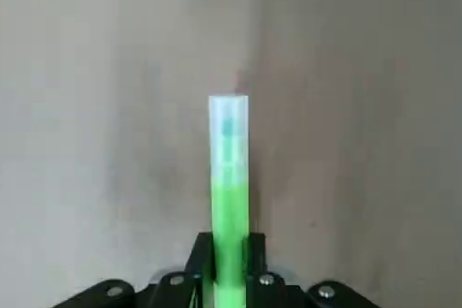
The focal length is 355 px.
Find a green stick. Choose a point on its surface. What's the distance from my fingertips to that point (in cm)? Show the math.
Where the fingertips would meet: at (232, 252), depth ≈ 15.6 cm
Green stick: at (229, 187), depth ≈ 14.7 cm
Forward = object depth - fingertip depth = 14.7 - 15.6 = -0.9 cm
Right of the fingertips ≈ -0.1 cm
Down from the fingertips ≈ -2.9 cm
Total distance = sqrt(forward^2 + right^2 + down^2) = sqrt((-0.9)^2 + (-0.1)^2 + (-2.9)^2) = 3.0 cm
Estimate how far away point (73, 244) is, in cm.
20.0
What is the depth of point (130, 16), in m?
0.181
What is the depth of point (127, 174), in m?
0.194
